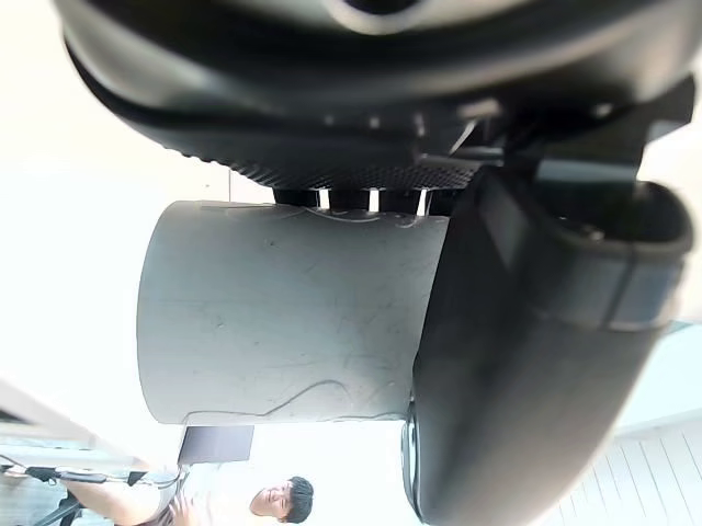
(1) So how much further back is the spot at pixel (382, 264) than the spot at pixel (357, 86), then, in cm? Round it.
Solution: The gap is 4 centimeters.
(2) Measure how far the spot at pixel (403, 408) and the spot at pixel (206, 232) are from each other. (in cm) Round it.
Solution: Best guess: 7 centimeters.
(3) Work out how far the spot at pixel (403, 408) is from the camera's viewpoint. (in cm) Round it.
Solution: Roughly 8 centimeters from the viewpoint.
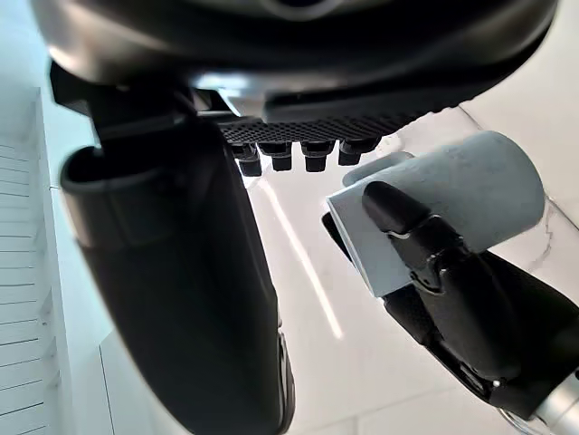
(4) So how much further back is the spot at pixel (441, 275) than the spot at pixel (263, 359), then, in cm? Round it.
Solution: The gap is 6 centimeters.
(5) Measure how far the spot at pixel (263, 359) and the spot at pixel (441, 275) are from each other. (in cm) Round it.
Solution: Best guess: 9 centimeters.
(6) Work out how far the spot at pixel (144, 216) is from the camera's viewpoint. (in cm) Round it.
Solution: Roughly 5 centimeters from the viewpoint.
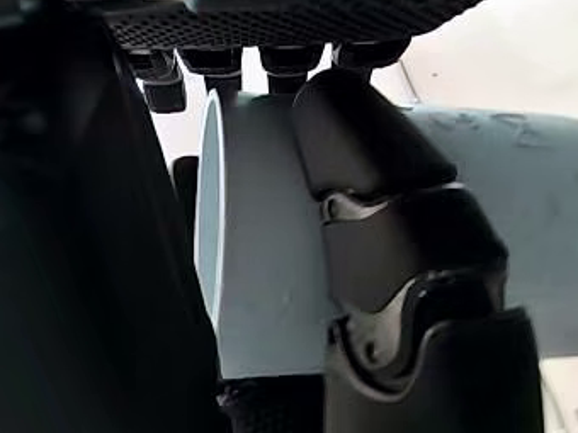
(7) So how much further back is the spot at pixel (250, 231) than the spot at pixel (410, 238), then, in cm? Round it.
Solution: The gap is 3 centimeters.
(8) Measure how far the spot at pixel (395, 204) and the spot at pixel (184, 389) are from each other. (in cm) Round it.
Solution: Best guess: 4 centimeters.
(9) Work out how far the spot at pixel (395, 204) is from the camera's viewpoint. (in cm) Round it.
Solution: Roughly 8 centimeters from the viewpoint.
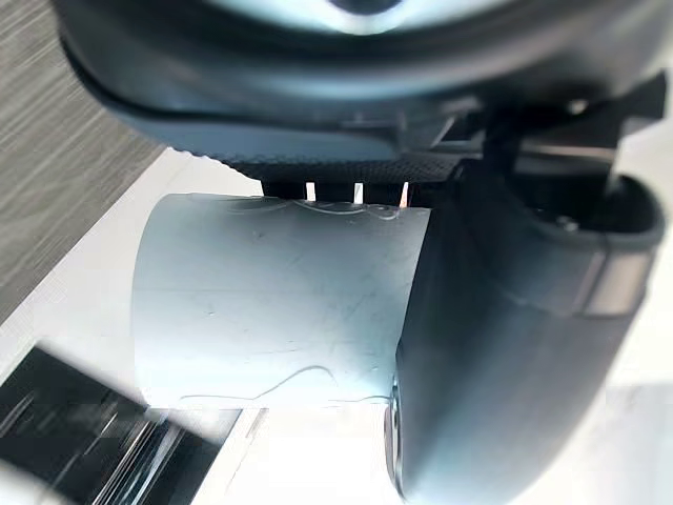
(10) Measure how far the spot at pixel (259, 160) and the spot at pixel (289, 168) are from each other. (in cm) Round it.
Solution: Best guess: 2 centimeters.
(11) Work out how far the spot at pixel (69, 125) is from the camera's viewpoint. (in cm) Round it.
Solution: Roughly 84 centimeters from the viewpoint.
